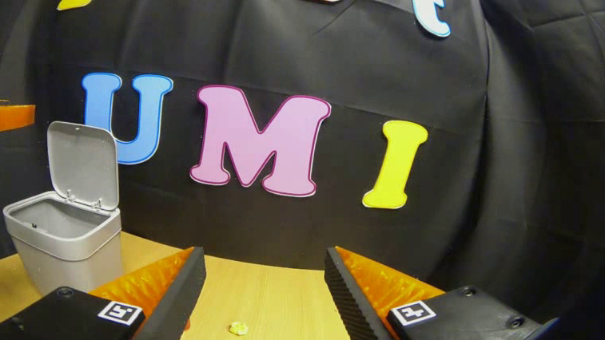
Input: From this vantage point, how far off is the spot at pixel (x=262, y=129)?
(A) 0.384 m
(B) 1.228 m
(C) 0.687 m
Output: C
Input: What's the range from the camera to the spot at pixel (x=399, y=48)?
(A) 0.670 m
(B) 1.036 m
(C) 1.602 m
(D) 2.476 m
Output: A
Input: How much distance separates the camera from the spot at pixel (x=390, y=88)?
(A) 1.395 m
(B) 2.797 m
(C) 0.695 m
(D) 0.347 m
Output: C
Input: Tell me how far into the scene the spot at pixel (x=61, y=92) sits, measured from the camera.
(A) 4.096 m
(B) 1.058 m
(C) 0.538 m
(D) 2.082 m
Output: C
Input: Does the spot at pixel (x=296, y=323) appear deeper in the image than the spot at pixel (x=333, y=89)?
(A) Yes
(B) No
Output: B
